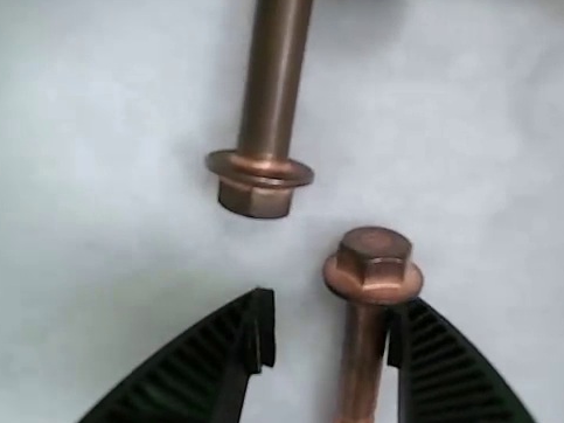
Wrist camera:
At what distance from the camera does the copper bolt @ (x=369, y=338) appear (centimeters)? Tell me briefly.
Answer:
In camera coordinates, the copper bolt @ (x=369, y=338) has a depth of 11.9 centimetres.
At what distance from the camera does pixel (x=110, y=310) appear (centimeters)? Tell me briefly.
Answer:
In camera coordinates, pixel (x=110, y=310) has a depth of 13.2 centimetres.
At what distance from the camera does pixel (x=353, y=168) appear (centimeters)? Tell me briefly.
Answer:
In camera coordinates, pixel (x=353, y=168) has a depth of 11.7 centimetres.
At what distance from the camera does pixel (x=62, y=379) appear (centimeters)? Tell me briefly.
Answer:
In camera coordinates, pixel (x=62, y=379) has a depth of 14.0 centimetres.
At what distance from the camera does pixel (x=377, y=212) appear (centimeters)? Tell me briefly.
Answer:
In camera coordinates, pixel (x=377, y=212) has a depth of 12.0 centimetres.
